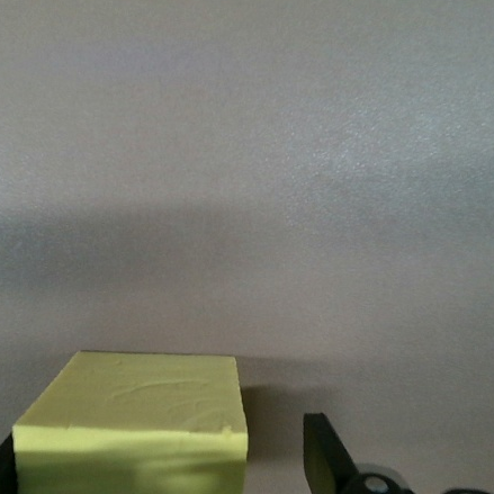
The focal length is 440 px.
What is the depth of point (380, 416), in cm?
17.4
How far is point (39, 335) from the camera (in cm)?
17.2
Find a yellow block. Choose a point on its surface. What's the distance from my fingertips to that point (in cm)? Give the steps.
Where the fingertips would meet: pixel (176, 420), depth ≈ 16.4 cm
Yellow block: pixel (133, 440), depth ≈ 11.3 cm
Ahead = object depth - fingertip depth = 11.3 - 16.4 = -5.1 cm
Right of the fingertips ≈ -0.8 cm
Down from the fingertips ≈ -1.3 cm
Distance = √(ahead² + right² + down²) = √((-5.1)² + (-0.8)² + (-1.3)²) = 5.3 cm
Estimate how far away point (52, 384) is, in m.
0.14
